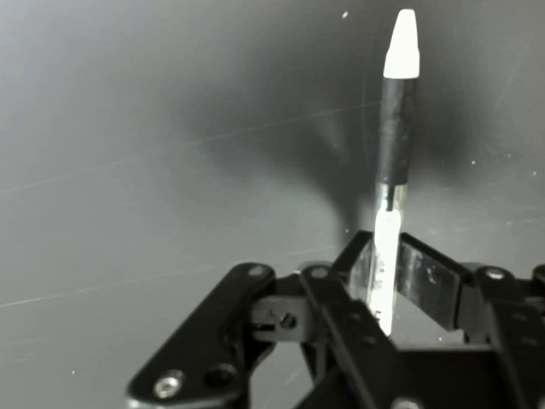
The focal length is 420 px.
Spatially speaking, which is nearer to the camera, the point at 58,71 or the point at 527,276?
the point at 58,71

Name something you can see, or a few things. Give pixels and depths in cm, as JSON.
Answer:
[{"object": "pen", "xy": [398, 125], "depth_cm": 13.8}]

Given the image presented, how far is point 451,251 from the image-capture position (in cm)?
20.1

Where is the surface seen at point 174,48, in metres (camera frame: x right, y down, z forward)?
(-0.039, -0.063, 0.171)

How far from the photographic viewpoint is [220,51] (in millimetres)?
170

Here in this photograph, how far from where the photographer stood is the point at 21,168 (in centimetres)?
20.0

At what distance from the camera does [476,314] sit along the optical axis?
0.095 meters

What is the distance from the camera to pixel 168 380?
0.085 metres

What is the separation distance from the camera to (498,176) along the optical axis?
18.2 cm

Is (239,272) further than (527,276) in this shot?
No

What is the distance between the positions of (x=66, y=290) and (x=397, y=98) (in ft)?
0.635

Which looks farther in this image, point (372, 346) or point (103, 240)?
point (103, 240)

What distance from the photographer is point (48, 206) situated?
0.681ft

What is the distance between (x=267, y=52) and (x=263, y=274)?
0.308ft

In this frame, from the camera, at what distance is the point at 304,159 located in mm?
186

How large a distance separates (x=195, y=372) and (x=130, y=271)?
144 mm

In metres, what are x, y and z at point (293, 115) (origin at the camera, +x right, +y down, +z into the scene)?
(0.009, -0.038, 0.178)

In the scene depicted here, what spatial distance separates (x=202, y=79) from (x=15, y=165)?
0.316ft
